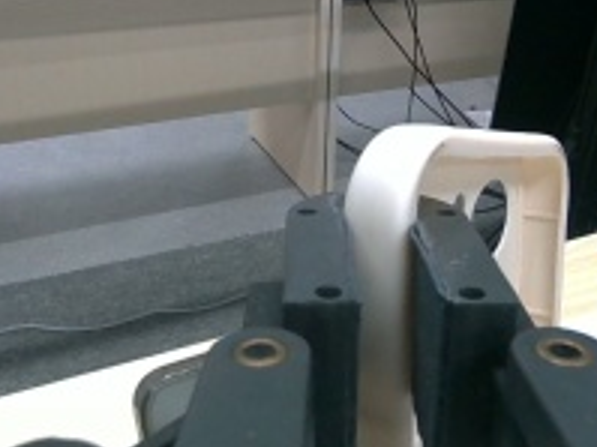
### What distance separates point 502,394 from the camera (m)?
0.075

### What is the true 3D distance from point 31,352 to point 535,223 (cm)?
138.8

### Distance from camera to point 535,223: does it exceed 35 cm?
No.

